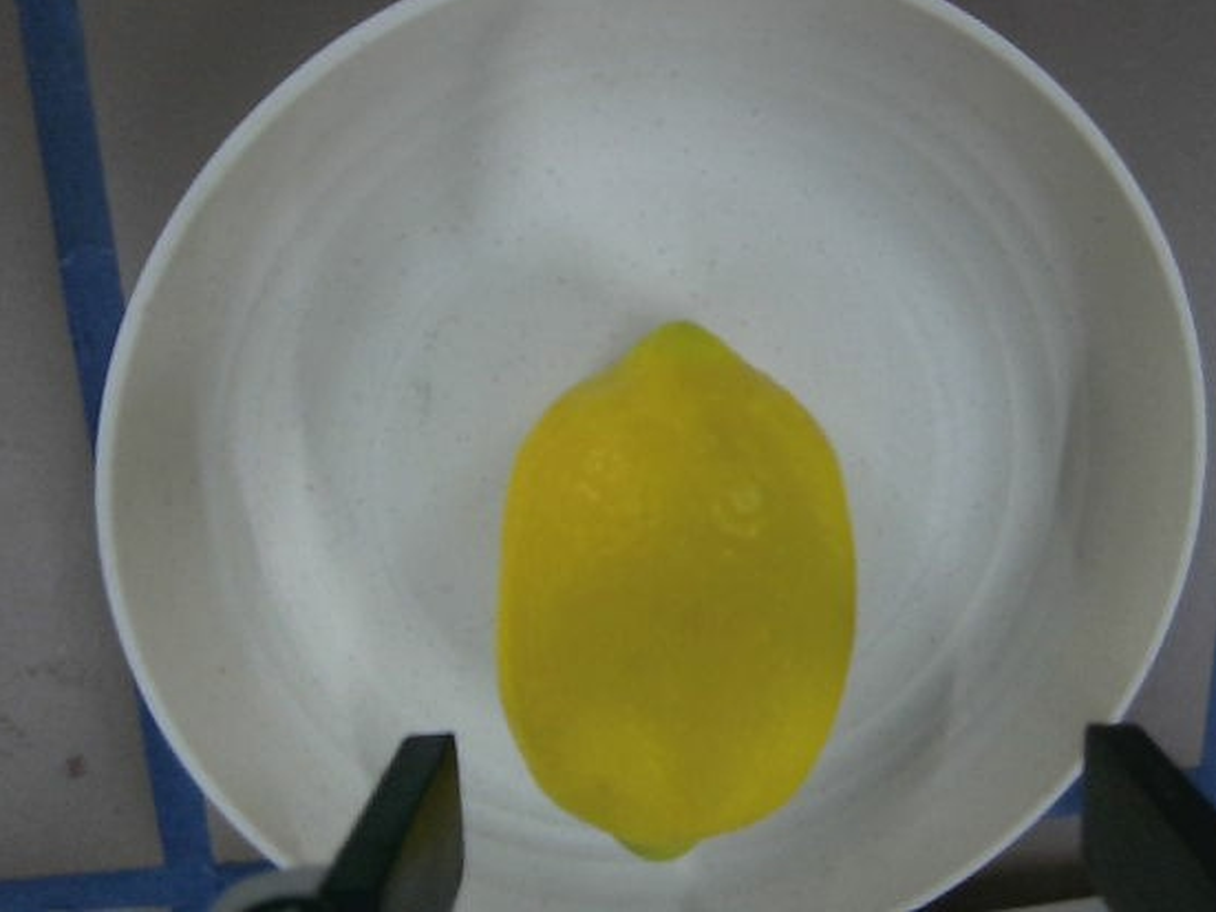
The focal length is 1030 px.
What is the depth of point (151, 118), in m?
0.179
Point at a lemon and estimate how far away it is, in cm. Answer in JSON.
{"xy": [676, 592], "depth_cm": 14.8}
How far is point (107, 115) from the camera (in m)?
0.178
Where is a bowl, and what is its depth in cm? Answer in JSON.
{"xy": [583, 144], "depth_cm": 18.5}
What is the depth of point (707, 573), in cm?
14.7
